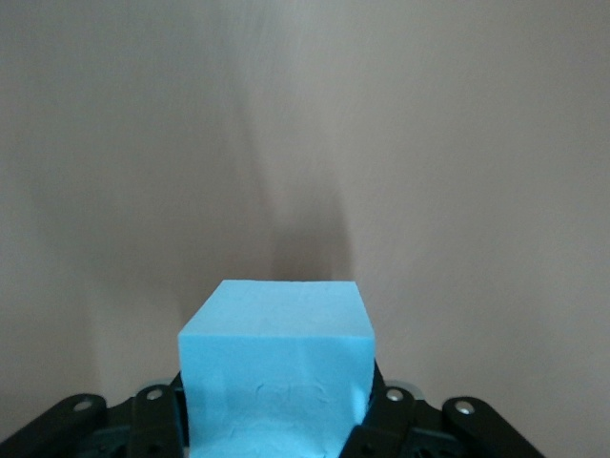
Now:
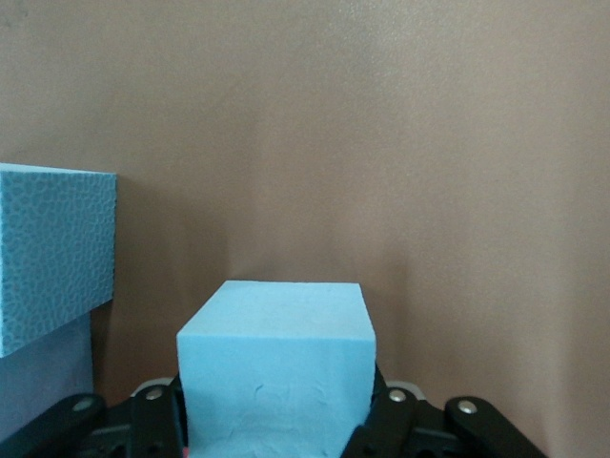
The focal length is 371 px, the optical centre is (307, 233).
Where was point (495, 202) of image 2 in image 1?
hidden
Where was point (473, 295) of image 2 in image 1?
hidden
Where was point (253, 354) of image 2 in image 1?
moved
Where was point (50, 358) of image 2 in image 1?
out of view
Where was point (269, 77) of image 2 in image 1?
[91, 294]
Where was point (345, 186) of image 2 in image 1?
[172, 367]
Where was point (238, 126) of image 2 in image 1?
[73, 335]
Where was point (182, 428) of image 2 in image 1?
on the gripper
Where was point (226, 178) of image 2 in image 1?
[71, 377]
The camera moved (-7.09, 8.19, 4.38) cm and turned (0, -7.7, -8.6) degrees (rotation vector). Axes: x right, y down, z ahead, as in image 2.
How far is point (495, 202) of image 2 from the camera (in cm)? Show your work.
Same point in image 1: hidden, so can't triangulate
Depth ≈ 15.6 cm
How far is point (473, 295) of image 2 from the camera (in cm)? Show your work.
Same point in image 1: hidden, so can't triangulate
Depth ≈ 16.2 cm
